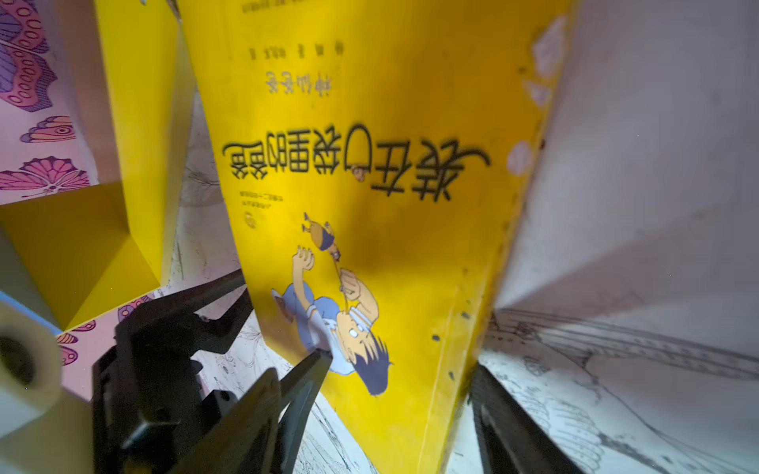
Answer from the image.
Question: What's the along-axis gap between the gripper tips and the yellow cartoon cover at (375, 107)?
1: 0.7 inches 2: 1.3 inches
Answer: 1

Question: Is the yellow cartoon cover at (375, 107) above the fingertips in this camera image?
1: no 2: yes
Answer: 2

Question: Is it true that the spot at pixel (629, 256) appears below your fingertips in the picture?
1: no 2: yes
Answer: 1

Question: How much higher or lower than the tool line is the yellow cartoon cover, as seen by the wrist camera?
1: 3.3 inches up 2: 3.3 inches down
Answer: 1

